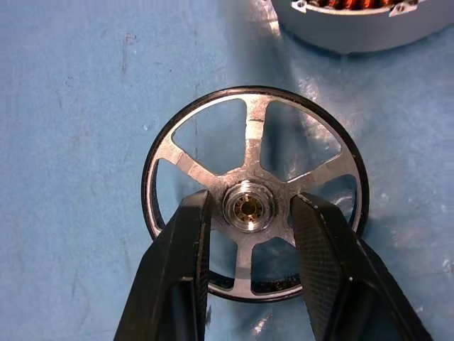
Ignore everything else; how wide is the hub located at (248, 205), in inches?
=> About 0.8 inches across.
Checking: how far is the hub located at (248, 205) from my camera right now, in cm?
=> 10.8 centimeters or so.
